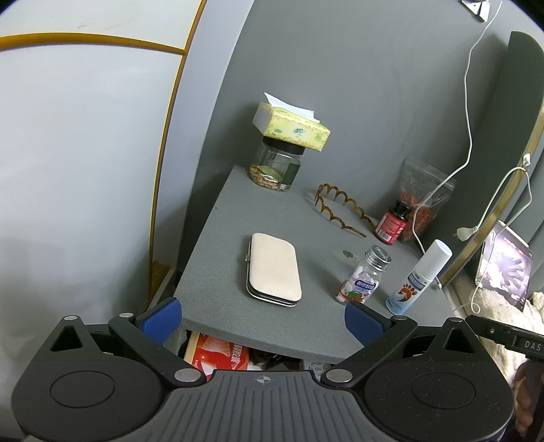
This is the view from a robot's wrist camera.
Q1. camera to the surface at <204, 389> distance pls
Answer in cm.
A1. It's roughly 5.8 cm from the lens.

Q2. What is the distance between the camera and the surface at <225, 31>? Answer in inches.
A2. Somewhere near 14.6 in.

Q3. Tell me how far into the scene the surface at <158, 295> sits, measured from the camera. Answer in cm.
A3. It's 64.6 cm away.

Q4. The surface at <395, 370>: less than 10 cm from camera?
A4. Yep.

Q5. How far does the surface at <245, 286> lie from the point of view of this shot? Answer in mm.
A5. It's 285 mm away.

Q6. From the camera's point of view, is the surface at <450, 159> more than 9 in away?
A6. Yep.

